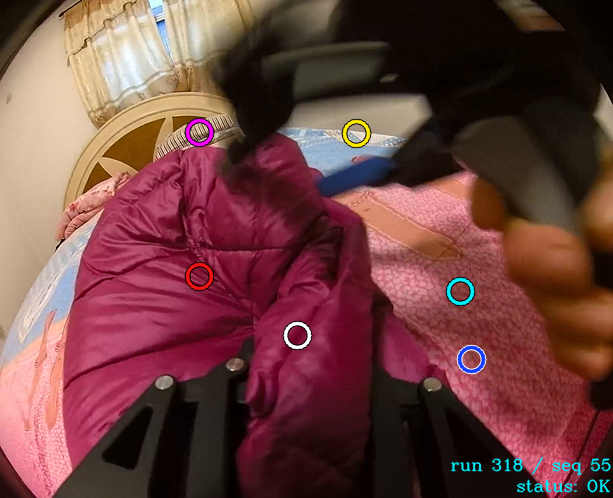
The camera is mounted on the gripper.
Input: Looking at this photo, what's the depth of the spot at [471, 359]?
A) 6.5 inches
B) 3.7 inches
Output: B
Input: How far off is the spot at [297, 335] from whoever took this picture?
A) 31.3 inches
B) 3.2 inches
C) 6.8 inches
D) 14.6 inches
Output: B
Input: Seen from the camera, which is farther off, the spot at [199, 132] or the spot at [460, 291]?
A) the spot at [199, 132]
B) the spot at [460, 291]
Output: A
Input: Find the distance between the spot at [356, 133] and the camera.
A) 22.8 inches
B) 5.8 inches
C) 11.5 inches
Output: A
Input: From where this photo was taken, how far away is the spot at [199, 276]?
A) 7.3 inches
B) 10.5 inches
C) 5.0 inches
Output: C
